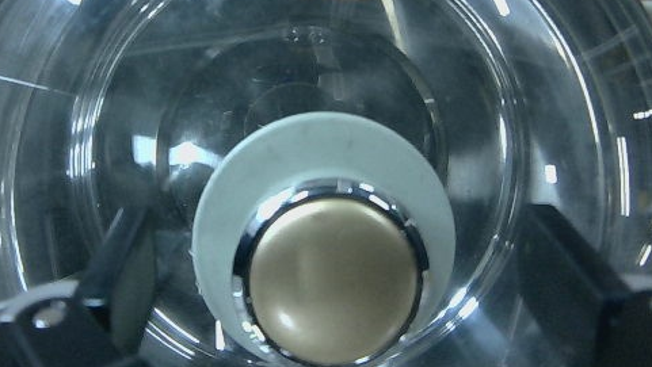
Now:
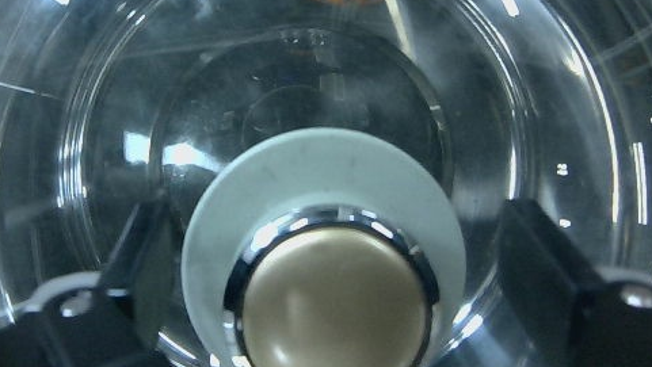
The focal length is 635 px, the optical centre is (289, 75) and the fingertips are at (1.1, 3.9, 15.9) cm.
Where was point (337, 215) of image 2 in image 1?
[336, 188]
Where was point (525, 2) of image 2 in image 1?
out of view
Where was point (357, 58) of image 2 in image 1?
[355, 55]
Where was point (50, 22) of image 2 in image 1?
[63, 21]
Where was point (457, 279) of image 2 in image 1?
[447, 252]
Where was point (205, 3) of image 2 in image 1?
out of view
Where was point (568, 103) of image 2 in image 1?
[555, 96]
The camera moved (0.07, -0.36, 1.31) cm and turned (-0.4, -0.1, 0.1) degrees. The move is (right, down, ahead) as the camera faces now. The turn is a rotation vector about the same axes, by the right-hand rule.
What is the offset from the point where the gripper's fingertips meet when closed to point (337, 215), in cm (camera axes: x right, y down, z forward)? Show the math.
Same point in image 1: (336, 188)
Lens distortion: small
Without the rotation = (336, 188) rotated by (0.4, 0.1, -0.1) degrees = (337, 183)
Shift in y = 183 - 215 = -32 px
Pixels from centre = 183 - 75 = 108 px
Depth = (focal length · move down - pixels from centre · move ahead) / shift = (635 · (-0.36) - 108 · 1.31) / (-32) = (-228.6 - 141.48) / (-32) = -370.08 / (-32) = 11.6 cm
Right of the camera = (x - centre x) · depth / focal length = (337 - 289) · 11.6 / 635 = 0.9 cm
Down from the camera = (y - centre y) · depth / focal length = (215 - 75) · 11.6 / 635 = 2.6 cm
From the fingertips = (right, down, depth) - fingertips = (0.9, 2.6, 11.6) - (1.1, 3.9, 15.9) = (-0.2, -1.3, -4.3) cm
Would the fingertips close on that exact spot? no
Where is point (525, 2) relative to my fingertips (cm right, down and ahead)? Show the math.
Same point in image 1: out of view, so can't triangulate
Depth by eye ≈ 18.4 cm
Right of the camera = (x - centre x) · depth / focal length = (525 - 289) · 18.4 / 635 = 6.8 cm
Down from the camera = (y - centre y) · depth / focal length = (2 - 75) · 18.4 / 635 = -2.1 cm
From the fingertips = (right, down, depth) - fingertips = (6.8, -2.1, 18.4) - (1.1, 3.9, 15.9) = (5.7, -6.0, 2.5) cm
Would the fingertips close on that exact spot? no
